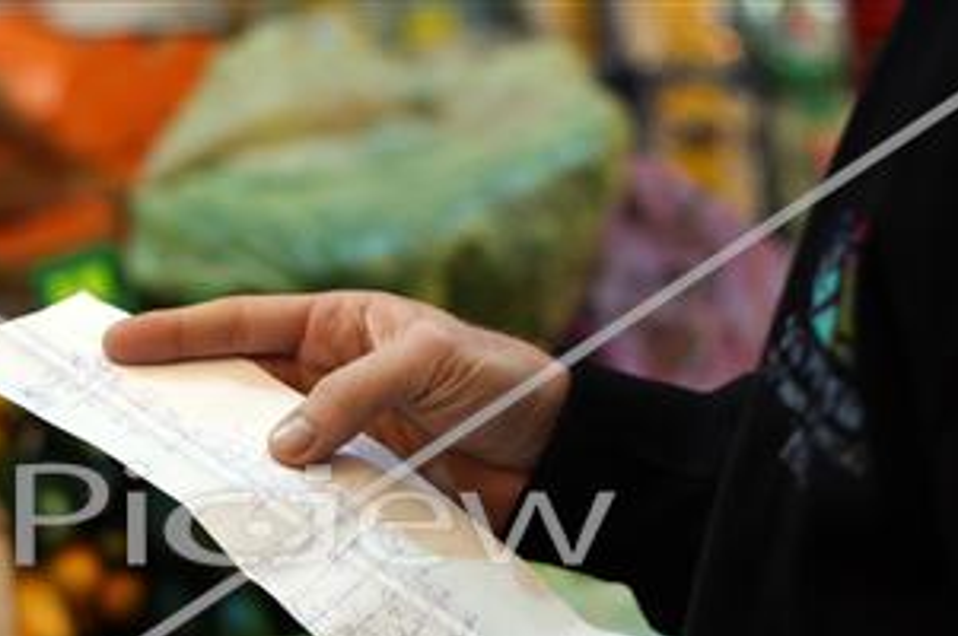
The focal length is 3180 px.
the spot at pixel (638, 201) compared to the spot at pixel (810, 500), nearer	spot at pixel (810, 500)
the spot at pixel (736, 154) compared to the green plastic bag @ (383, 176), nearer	green plastic bag @ (383, 176)
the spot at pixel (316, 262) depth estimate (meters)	2.61
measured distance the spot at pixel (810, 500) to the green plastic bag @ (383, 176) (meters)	1.70
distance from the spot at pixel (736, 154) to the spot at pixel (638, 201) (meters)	0.50
